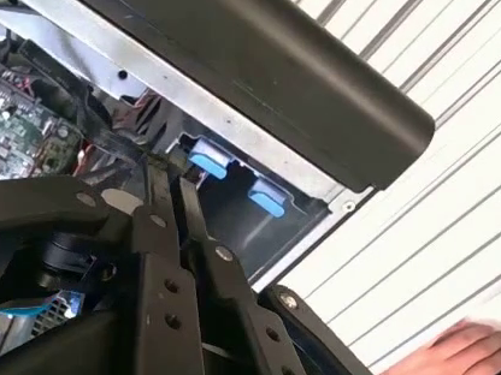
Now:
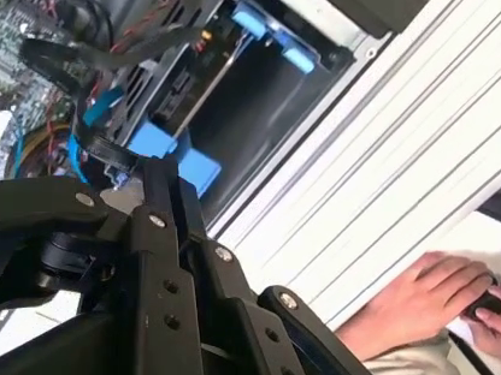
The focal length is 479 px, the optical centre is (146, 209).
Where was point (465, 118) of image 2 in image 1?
[485, 206]
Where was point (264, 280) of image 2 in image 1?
hidden
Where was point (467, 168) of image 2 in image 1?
[487, 257]
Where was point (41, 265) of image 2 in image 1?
on the gripper
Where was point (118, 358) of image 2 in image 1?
on the gripper
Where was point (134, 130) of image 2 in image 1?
hidden
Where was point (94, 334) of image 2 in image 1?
on the gripper
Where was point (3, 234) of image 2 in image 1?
on the gripper
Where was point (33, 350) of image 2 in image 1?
on the gripper
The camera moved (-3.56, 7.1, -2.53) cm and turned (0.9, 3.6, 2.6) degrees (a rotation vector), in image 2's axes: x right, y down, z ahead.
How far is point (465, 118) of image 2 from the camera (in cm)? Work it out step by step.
Same point in image 1: (485, 206)
Lens distortion: too large to triangulate
Depth ~ 40.7 cm
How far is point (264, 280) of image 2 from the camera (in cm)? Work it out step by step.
Same point in image 1: hidden, so can't triangulate
Depth ~ 50.4 cm
